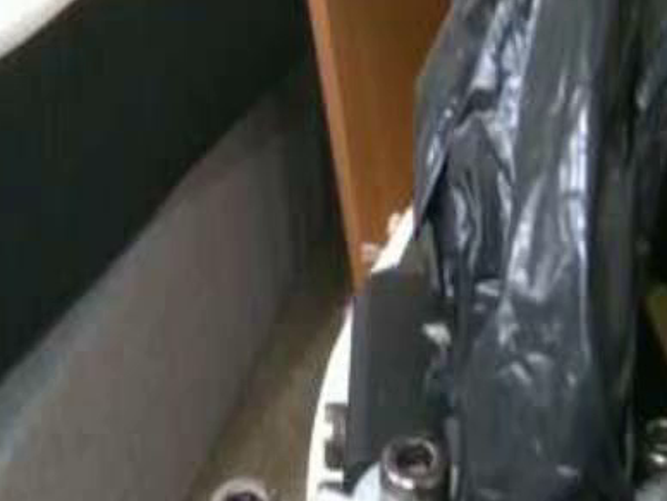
From the viewpoint of this photo, the spot at pixel (122, 54) is 0.433 m away.
The distance between the lens and the spot at pixel (489, 97) is 0.091 m.
A straight line from the spot at pixel (387, 7) to the spot at pixel (489, 97) would be 0.462 m long.
From the spot at pixel (21, 305) to the spot at pixel (117, 197) it is 0.068 m.
Taking depth into account, the spot at pixel (153, 379) and the spot at pixel (540, 340) are 0.467 m apart.
The distance between the lens and the spot at pixel (21, 305) is 0.424 m.
The picture puts the spot at pixel (387, 7) at a depth of 0.541 m.
